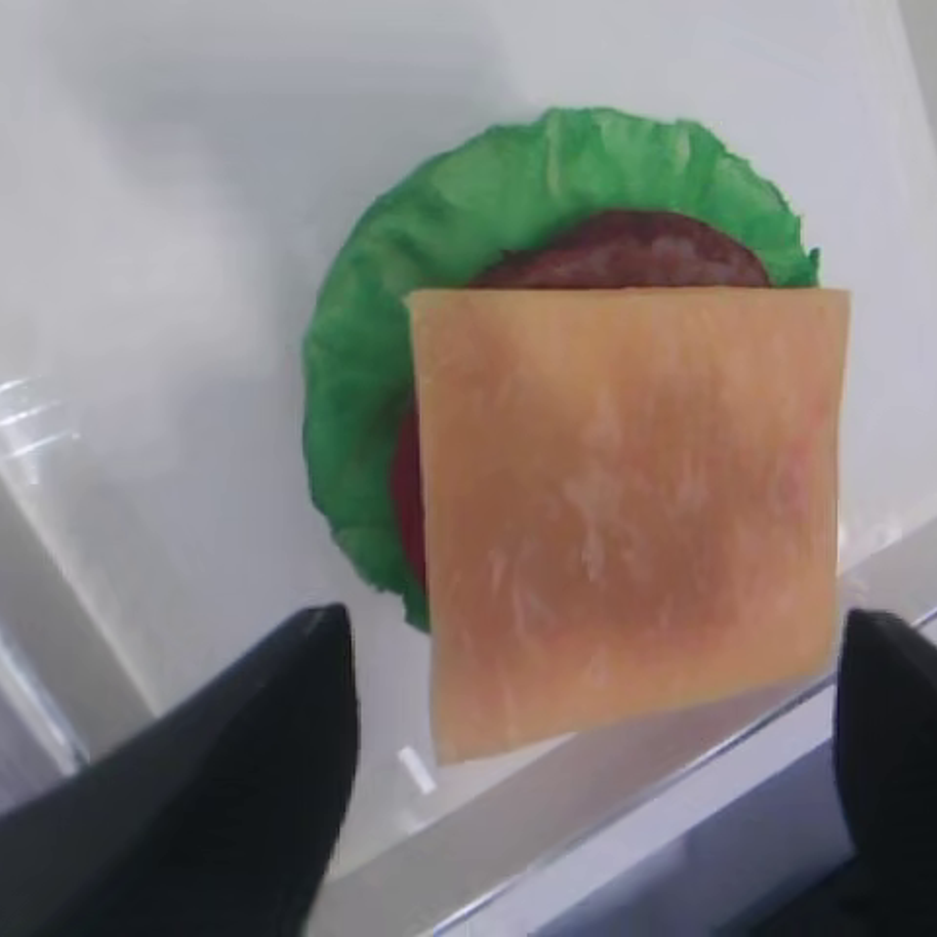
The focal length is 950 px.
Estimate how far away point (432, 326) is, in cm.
16.0
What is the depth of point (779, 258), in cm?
21.2
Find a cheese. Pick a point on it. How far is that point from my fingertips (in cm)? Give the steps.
Where the fingertips would meet: at (600, 646), depth ~ 12.1 cm
Cheese: at (631, 444), depth ~ 17.7 cm
Forward = object depth - fingertip depth = 17.7 - 12.1 = 5.6 cm
Right of the fingertips ~ 0.6 cm
Down from the fingertips ~ -2.5 cm
Straight-line distance = sqrt(forward**2 + right**2 + down**2) = sqrt(5.6**2 + 0.6**2 + (-2.5)**2) = 6.2 cm
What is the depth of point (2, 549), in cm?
18.6
